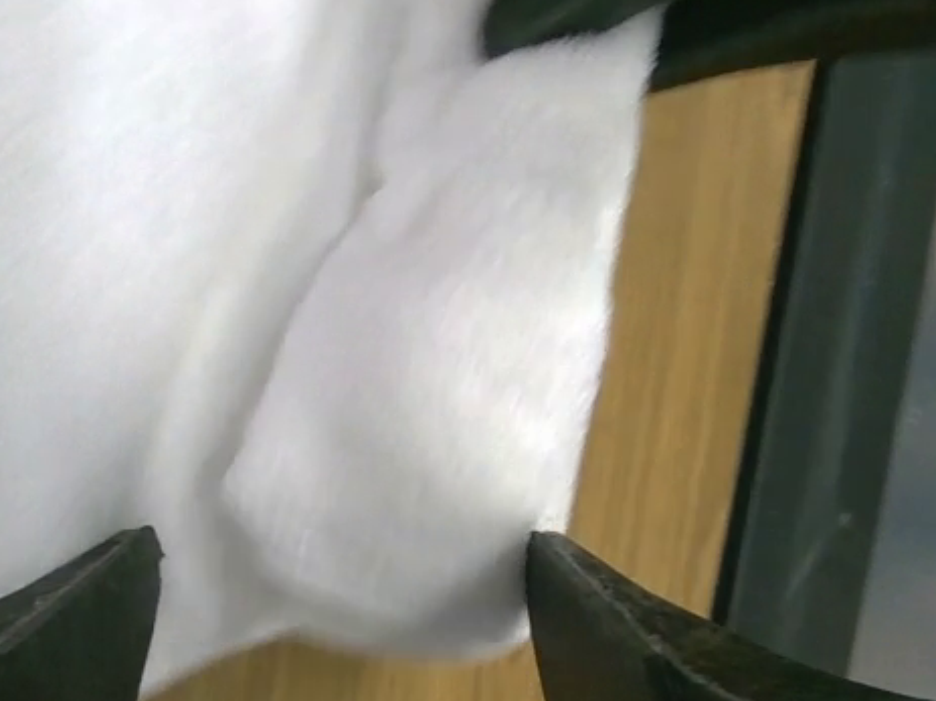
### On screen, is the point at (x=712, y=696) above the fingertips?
No

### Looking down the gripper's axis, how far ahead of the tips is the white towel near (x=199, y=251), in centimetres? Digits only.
4.7

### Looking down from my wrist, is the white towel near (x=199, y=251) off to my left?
Yes

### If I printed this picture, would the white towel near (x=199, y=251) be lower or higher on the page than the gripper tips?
Higher

